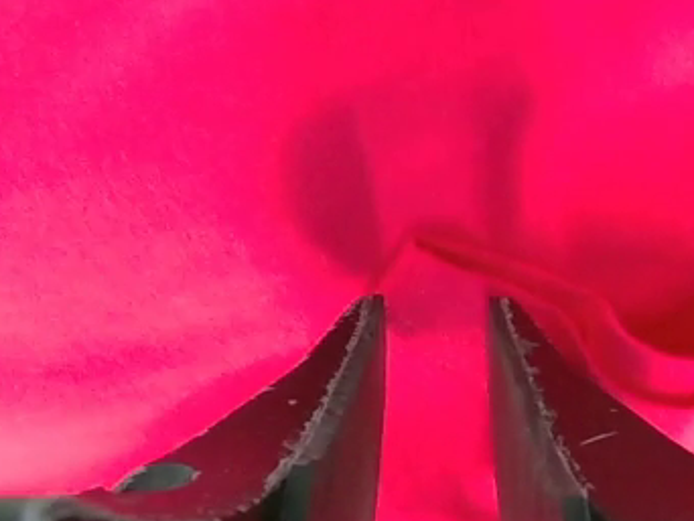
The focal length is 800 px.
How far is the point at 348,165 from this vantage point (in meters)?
0.160

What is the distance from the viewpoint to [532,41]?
0.145m

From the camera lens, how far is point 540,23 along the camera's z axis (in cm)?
14.4

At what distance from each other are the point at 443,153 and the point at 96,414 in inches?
4.13

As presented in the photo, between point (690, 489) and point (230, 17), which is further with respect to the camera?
point (230, 17)

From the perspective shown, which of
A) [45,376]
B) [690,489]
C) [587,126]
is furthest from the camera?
[45,376]

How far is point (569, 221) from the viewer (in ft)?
0.497

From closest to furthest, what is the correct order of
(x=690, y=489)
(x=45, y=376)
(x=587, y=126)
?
(x=690, y=489)
(x=587, y=126)
(x=45, y=376)

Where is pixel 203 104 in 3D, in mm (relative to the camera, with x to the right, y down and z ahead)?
(-27, -30, 160)

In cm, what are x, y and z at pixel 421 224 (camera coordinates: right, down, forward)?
(1.5, -0.8, 15.9)

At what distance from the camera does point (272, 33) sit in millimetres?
152

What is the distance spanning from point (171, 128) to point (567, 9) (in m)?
0.078

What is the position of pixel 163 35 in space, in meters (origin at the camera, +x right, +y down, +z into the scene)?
(-0.033, -0.042, 0.156)

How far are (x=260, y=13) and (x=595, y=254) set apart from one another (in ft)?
0.252

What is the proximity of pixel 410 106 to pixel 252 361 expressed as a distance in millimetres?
67

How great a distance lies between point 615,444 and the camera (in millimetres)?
86

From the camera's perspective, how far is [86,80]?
16.3 cm

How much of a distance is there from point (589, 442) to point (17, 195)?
0.441 ft

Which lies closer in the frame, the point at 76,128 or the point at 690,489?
the point at 690,489

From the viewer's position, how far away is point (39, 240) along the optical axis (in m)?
0.179

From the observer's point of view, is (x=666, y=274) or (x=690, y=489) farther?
(x=666, y=274)

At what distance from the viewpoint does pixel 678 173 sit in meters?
0.146

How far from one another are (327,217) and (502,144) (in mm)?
38
